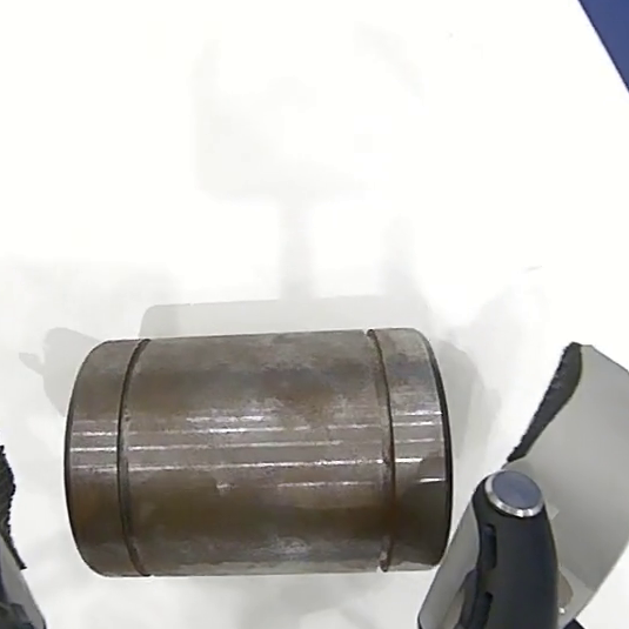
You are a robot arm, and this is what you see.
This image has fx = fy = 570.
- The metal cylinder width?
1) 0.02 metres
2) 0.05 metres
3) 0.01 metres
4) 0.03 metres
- 2) 0.05 metres
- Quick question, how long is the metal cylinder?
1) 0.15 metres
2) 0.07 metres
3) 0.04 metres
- 2) 0.07 metres
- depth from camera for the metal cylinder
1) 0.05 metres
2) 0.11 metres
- 2) 0.11 metres
